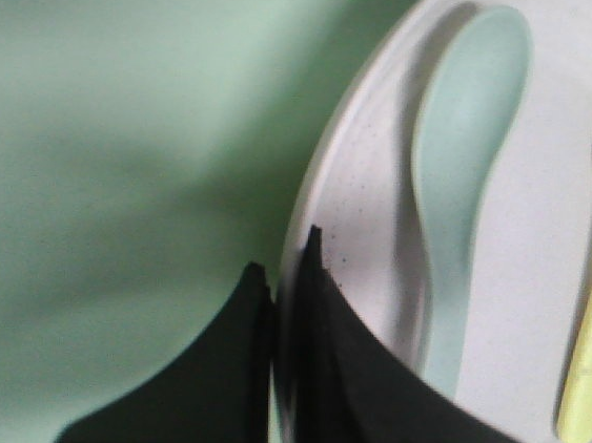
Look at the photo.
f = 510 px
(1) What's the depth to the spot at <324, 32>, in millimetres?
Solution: 152 millimetres, roughly.
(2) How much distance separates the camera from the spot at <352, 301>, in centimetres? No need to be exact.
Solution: Looks like 16 centimetres.
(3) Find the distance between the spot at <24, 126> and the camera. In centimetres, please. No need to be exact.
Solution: 12 centimetres.
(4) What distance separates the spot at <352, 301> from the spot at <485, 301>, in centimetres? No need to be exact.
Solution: My estimate is 7 centimetres.
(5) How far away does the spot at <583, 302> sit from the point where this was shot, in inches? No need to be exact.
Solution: About 9 inches.
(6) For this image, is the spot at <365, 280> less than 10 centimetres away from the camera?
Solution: No
